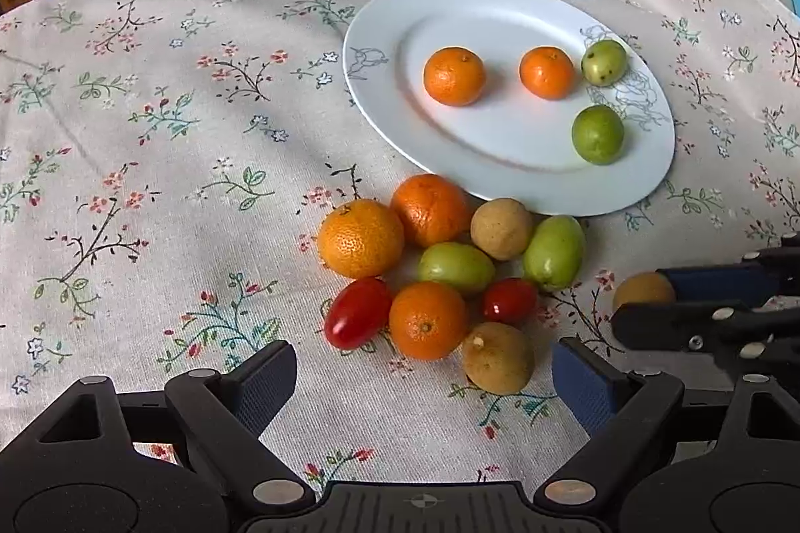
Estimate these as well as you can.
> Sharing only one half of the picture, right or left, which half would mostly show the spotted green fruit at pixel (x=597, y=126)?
right
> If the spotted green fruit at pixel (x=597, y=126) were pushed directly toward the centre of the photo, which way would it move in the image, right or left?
left
